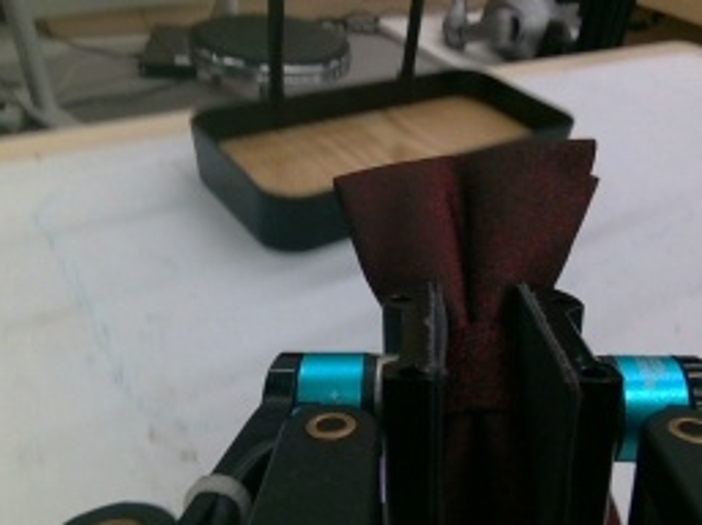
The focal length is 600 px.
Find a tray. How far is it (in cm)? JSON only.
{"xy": [277, 146], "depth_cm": 31.9}
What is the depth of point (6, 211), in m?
0.262
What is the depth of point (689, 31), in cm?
182.6
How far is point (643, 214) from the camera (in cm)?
33.2
